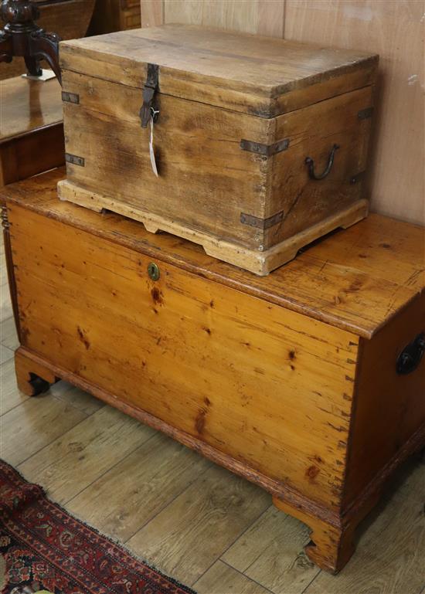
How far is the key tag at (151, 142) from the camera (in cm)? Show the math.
Edge pixels: (154, 108), (153, 173)
Real span ~ 13.3 cm
Apparent span = sqrt((154 - 153)**2 + (173 - 108)**2) = 65 px
Focal length ~ 770 px
Distance from the camera = focal length * real span / apparent span = 770 * 13.3 / 65 = 157.6 cm
